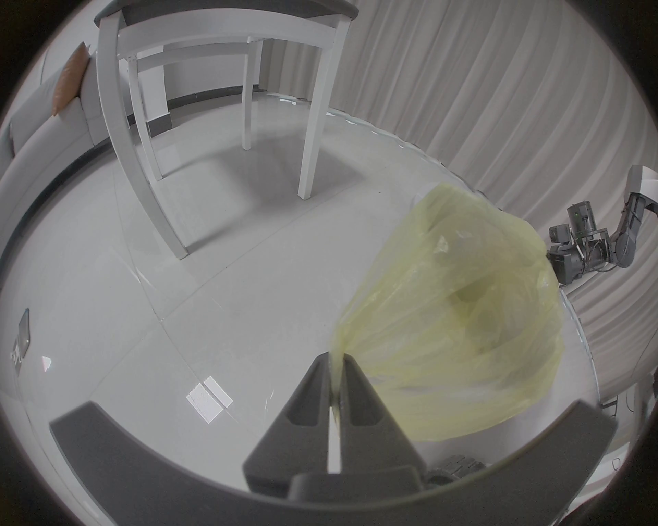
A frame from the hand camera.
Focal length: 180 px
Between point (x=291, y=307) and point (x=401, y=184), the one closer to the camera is point (x=291, y=307).
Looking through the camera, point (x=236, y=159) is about 52 centimetres away.
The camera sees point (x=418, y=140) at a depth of 103 centimetres.
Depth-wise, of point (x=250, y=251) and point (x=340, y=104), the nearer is point (x=250, y=251).
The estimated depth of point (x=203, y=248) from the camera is 32 centimetres.
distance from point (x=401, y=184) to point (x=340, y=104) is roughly 109 centimetres
